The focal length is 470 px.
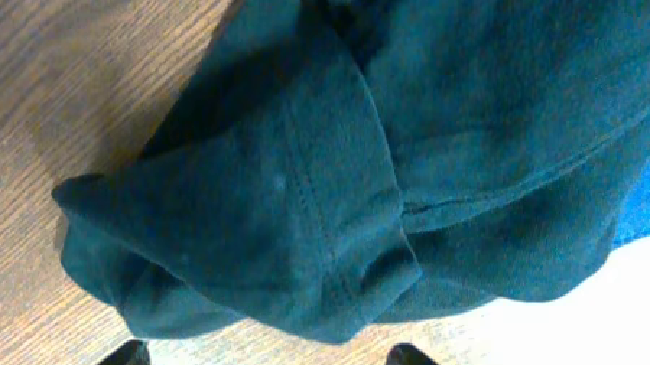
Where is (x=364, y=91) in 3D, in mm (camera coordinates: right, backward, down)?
(10, -128, -24)

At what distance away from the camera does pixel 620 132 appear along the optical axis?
11.6 centimetres

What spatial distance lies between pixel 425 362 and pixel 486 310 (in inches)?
5.05

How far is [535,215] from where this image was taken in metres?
0.126

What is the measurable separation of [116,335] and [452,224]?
159 millimetres

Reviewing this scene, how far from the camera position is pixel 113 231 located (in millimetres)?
132

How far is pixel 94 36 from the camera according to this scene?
16.3cm

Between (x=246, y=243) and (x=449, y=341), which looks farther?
(x=449, y=341)

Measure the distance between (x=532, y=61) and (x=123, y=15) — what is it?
132 millimetres

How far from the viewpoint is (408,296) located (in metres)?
0.142

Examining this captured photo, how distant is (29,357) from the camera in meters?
0.206

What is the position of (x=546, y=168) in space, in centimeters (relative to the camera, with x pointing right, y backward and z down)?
(5.2, -11.8, -0.3)

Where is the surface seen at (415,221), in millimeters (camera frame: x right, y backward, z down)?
(24, -131, 11)

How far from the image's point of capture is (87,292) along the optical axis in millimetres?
176

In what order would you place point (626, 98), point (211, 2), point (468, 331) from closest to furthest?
point (626, 98) < point (211, 2) < point (468, 331)

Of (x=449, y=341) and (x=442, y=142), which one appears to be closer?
(x=442, y=142)

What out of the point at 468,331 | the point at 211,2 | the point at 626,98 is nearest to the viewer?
the point at 626,98

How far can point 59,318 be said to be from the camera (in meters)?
0.200

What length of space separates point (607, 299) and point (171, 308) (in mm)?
169

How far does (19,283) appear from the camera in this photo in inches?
7.64

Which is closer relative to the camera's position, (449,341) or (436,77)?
(436,77)

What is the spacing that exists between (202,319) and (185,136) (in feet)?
0.217

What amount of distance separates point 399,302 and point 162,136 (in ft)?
0.340
